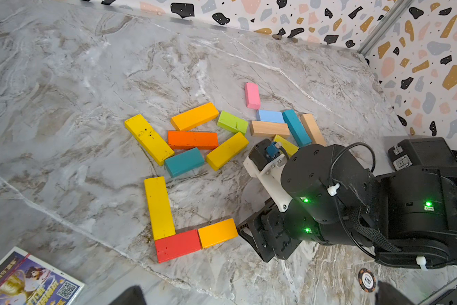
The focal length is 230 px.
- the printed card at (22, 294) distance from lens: 257 mm
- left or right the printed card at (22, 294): left
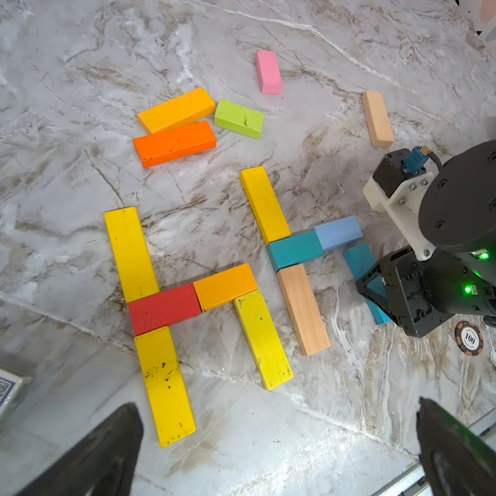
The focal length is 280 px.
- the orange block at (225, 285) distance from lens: 283 mm
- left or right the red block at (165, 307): left
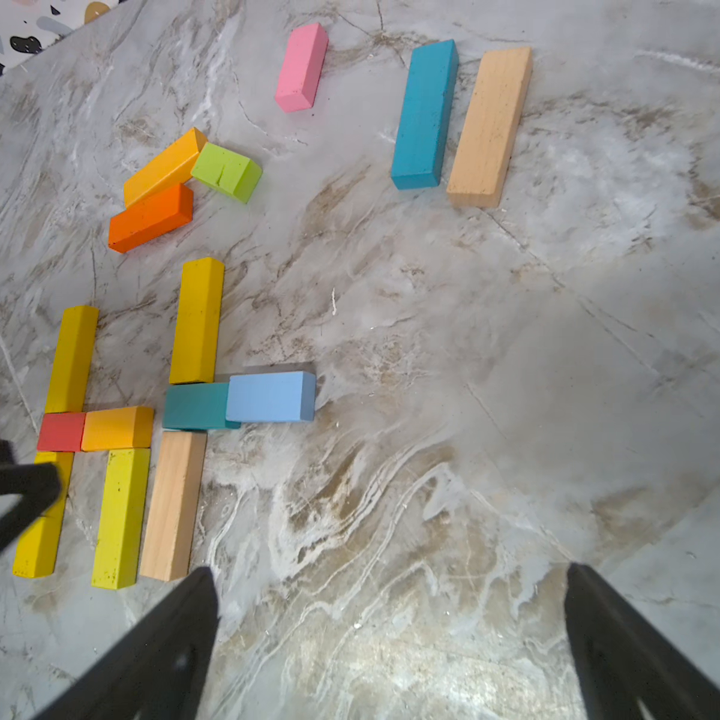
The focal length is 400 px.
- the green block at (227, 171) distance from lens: 320 mm
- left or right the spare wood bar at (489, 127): right
